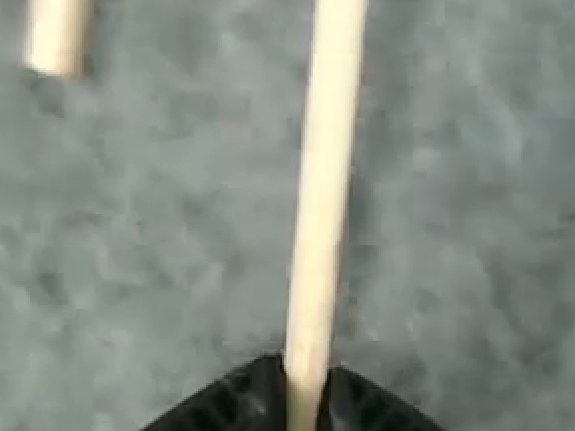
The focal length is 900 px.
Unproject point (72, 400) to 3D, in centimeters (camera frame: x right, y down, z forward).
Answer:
(-2.9, 2.5, 12.6)

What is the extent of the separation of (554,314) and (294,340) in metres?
0.046

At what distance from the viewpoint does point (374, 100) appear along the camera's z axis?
131 millimetres

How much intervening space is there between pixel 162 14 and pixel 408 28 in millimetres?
35

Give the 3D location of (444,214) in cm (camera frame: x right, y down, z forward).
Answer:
(2.4, 0.0, 13.6)

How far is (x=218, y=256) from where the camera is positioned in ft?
0.421

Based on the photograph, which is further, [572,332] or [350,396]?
[572,332]

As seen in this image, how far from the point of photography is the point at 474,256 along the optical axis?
0.138 meters

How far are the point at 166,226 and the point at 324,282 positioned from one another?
0.077ft

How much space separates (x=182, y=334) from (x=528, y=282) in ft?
0.181

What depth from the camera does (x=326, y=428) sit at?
116 millimetres

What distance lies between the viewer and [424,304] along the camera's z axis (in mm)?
137

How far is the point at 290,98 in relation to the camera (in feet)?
0.419

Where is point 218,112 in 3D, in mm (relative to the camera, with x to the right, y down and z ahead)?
(-9, -14, 126)

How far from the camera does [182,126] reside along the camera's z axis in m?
0.125

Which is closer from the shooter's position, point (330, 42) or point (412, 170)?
point (330, 42)

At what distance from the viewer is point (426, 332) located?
138 mm

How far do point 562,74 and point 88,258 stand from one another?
7.6 centimetres

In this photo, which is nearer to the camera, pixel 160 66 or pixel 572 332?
pixel 160 66

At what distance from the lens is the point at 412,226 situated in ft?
0.443

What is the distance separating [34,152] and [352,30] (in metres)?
0.044
